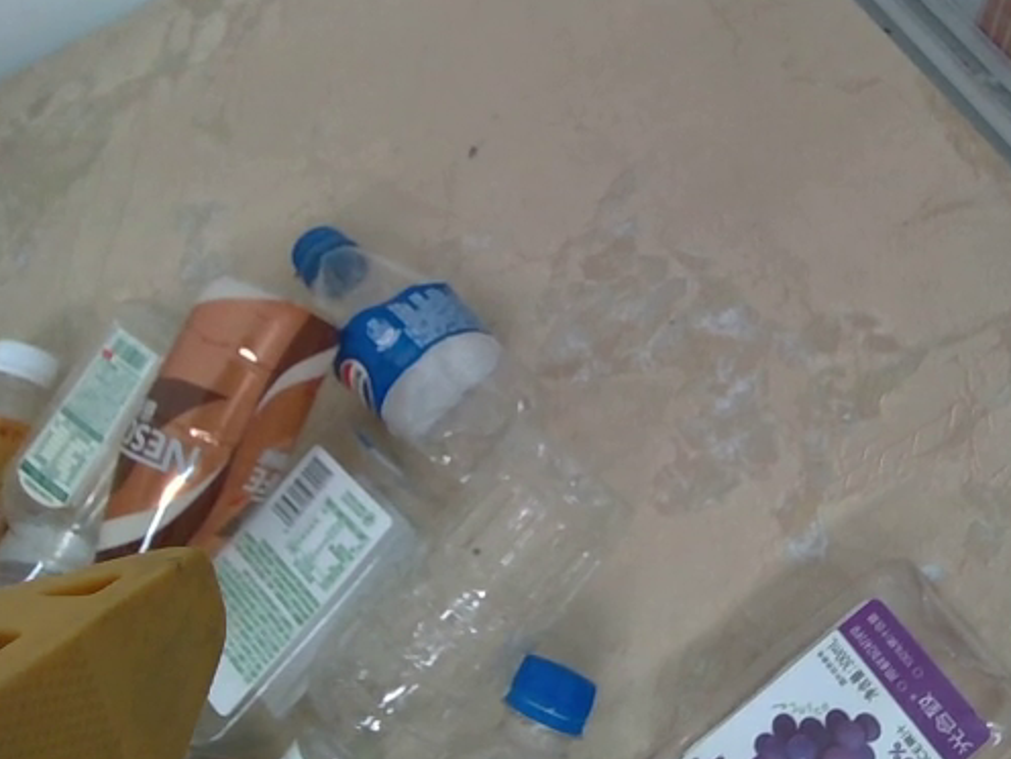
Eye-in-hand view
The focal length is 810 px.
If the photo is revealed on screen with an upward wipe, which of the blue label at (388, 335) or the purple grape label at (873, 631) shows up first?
The purple grape label.
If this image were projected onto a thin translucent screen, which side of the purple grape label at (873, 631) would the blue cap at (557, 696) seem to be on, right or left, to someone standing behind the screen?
Right.
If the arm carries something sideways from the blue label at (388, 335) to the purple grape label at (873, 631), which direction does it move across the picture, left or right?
Right.
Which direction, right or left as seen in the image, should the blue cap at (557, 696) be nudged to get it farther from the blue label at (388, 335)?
Right.
